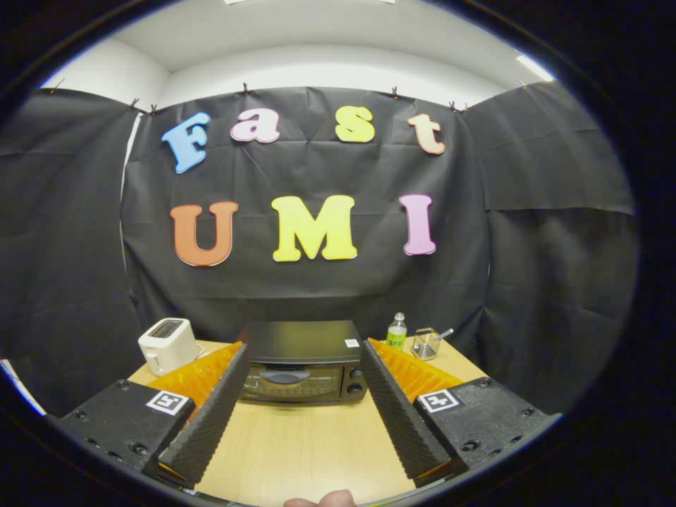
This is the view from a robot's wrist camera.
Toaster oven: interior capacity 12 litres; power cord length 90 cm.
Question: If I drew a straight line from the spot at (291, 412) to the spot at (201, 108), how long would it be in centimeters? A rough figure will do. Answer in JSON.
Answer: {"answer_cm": 149}

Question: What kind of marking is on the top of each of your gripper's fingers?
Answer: Each one carries a square black-and-white fiducial marker.

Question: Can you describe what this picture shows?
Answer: Through a round fisheye view, your two gripper fingers reach over a wooden table holding a white toaster, a black toaster oven, a bottle and a small wire holder, with colourful letters reading "Fast UMI" on a black curtain behind.

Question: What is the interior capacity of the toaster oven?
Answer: The toaster oven's interior capacity is 12 litres.

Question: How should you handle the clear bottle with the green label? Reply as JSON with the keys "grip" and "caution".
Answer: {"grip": "close the jaws gently around the sides of the bottle and keep it upright", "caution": "avoid squeezing hard, since the bottle could deform or slip"}

